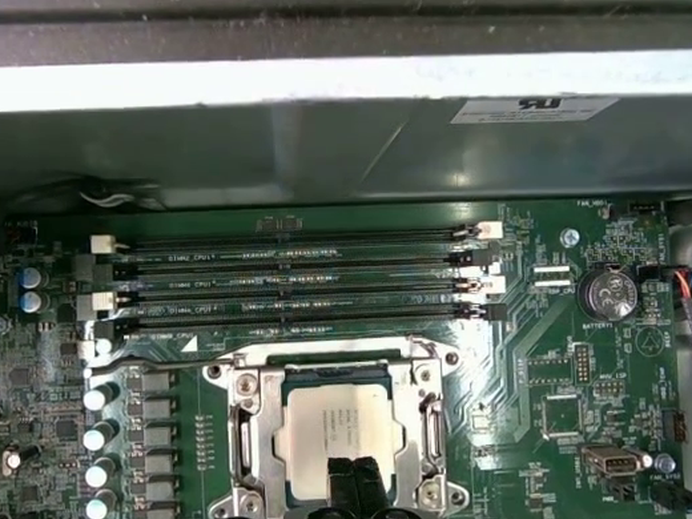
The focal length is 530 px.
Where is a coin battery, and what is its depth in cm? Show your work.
Pixel: (611, 294)
Endpoints: (579, 296), (638, 296)
Apparent span = 638 - 579 = 59 px
Real span: about 2.3 cm
Depth = focal length * real span / apparent span = 530 * 2.3 / 59 = 20.7 cm
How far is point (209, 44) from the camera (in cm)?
6.0
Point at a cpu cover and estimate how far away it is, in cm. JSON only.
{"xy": [337, 366], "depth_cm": 20.6}
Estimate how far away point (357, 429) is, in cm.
20.0
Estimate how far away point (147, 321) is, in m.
0.204
